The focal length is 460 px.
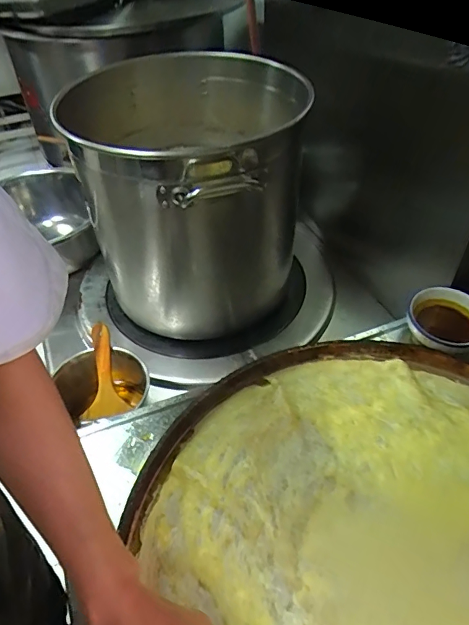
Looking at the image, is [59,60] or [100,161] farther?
[59,60]

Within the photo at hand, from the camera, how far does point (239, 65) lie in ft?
2.606

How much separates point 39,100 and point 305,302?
95.2 cm

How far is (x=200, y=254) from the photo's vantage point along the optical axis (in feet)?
2.617

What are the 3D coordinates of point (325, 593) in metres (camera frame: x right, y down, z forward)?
(0.085, 0.262, 0.428)

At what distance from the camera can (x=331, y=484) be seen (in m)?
0.499

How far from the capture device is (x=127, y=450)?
558 mm

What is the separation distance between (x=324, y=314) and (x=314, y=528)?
0.543 meters

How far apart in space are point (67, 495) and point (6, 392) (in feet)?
0.281

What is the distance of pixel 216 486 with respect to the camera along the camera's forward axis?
0.491 metres

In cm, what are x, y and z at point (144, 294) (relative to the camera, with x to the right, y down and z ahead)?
(-16.4, -3.3, 83.2)

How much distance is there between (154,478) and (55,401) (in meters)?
0.201

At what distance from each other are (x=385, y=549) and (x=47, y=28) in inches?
50.98

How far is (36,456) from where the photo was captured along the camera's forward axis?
1.056ft

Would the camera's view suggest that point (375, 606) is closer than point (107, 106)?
Yes

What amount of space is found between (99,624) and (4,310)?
0.221m

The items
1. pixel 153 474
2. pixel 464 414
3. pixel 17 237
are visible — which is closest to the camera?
pixel 17 237

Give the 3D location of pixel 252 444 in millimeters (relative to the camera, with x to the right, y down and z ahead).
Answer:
(20, 152, 528)

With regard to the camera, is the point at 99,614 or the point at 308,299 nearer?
the point at 99,614

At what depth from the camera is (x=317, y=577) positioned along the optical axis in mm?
436

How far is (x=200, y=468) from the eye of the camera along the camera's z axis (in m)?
0.502

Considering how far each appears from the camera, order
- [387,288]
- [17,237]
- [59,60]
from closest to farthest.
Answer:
[17,237], [387,288], [59,60]

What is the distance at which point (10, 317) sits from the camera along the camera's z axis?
0.284 meters
